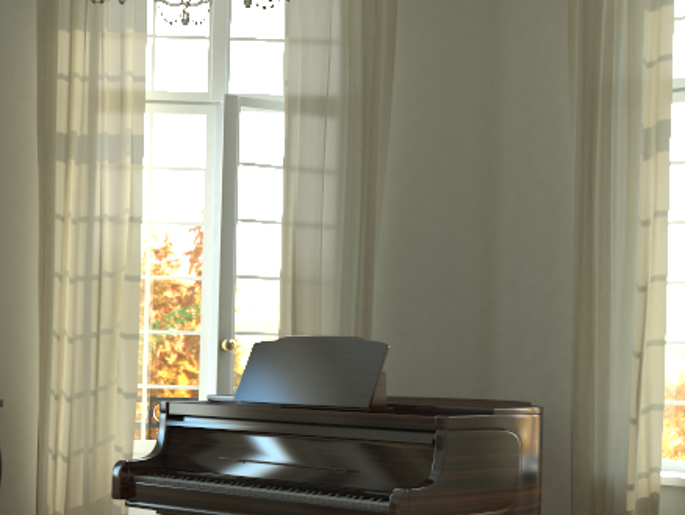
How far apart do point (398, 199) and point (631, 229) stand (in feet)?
4.19

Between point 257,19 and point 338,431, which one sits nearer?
point 338,431

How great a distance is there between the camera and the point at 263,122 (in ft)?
23.7

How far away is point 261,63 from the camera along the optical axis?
7.48 m

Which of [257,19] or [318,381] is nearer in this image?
[318,381]

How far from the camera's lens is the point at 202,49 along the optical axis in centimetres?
746

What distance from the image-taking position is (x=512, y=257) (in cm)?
706

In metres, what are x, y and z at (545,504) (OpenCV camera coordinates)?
(1.00, 1.22, 6.81)

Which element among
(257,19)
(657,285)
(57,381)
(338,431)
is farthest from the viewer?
(257,19)

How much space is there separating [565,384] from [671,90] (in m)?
1.48

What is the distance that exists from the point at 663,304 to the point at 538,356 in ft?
2.67

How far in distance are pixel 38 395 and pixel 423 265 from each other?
2.07m

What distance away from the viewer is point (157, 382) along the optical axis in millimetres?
7302

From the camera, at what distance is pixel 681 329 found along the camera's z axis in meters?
6.77

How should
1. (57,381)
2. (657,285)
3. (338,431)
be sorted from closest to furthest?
(338,431) < (657,285) < (57,381)

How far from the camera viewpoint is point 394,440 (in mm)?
4957

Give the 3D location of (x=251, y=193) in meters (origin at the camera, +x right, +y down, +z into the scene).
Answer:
(-0.47, -0.33, 7.18)

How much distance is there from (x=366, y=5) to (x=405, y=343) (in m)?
1.71

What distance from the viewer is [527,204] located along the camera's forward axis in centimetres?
702

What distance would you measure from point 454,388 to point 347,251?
903 mm

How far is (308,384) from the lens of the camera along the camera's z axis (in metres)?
5.39

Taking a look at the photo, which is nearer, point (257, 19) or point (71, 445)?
point (71, 445)

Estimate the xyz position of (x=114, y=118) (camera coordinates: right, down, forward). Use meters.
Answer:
(-1.13, -0.69, 6.89)
